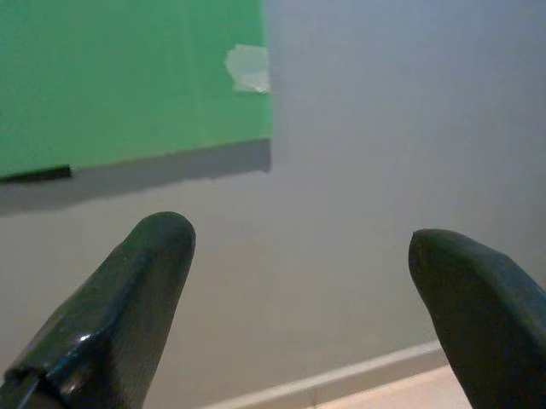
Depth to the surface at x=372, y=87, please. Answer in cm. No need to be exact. 40cm
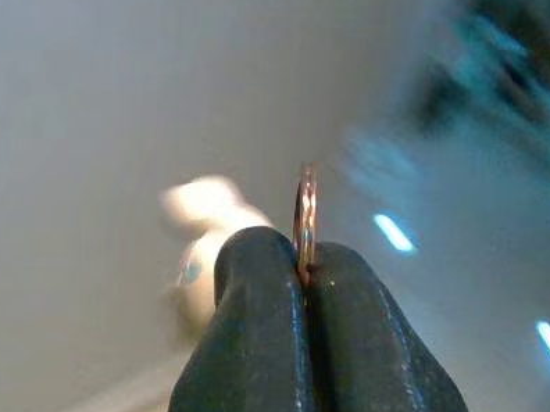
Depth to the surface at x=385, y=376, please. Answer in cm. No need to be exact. 6cm
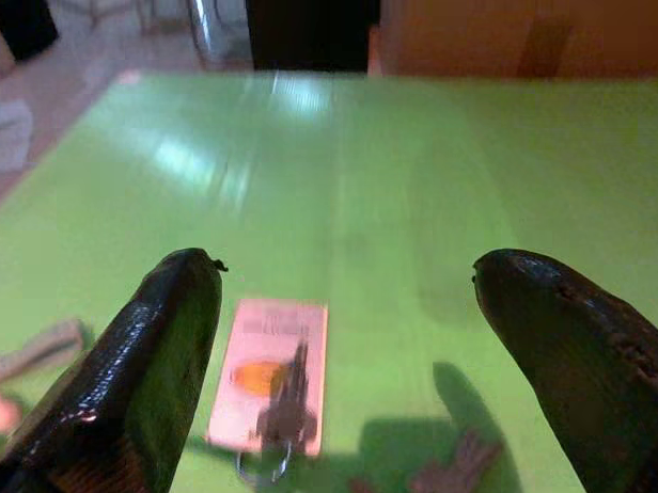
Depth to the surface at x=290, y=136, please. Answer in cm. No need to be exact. 35cm
